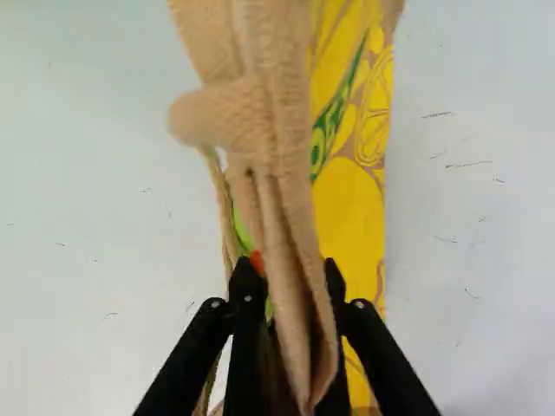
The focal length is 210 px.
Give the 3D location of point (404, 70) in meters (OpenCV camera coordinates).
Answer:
(0.169, -0.206, 0.288)

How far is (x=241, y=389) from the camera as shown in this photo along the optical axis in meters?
0.083

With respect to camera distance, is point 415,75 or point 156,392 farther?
point 415,75

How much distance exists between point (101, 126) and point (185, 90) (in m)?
0.149

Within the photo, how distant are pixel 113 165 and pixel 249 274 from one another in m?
0.340

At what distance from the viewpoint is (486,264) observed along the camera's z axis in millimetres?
336

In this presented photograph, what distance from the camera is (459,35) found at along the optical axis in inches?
10.83

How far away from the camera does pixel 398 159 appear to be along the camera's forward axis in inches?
12.29

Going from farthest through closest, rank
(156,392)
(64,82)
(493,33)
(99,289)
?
1. (99,289)
2. (64,82)
3. (493,33)
4. (156,392)

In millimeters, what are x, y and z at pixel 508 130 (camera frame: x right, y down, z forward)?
(330, -127, 295)

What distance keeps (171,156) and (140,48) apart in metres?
0.159

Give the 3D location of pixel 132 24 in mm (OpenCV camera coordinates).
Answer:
(-222, -280, 291)

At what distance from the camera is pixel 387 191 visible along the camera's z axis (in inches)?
12.70

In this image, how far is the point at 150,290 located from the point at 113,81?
35.0cm

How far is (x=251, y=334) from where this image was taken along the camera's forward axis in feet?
0.350

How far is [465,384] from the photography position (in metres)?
0.383

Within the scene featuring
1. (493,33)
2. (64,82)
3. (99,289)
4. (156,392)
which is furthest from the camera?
(99,289)

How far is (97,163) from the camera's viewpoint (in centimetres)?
33.5

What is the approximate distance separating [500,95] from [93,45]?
606 mm

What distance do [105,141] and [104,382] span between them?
499mm

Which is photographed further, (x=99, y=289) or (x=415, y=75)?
(x=99, y=289)

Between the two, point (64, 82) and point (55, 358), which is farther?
point (55, 358)

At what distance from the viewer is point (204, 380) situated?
0.105 meters
